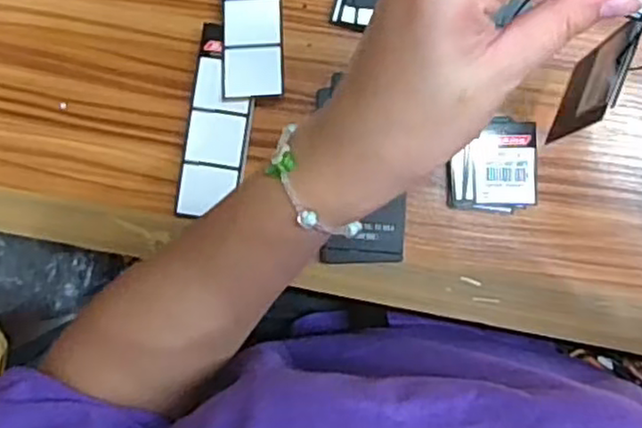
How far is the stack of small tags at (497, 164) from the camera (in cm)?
41.8
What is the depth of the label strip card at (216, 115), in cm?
42.0
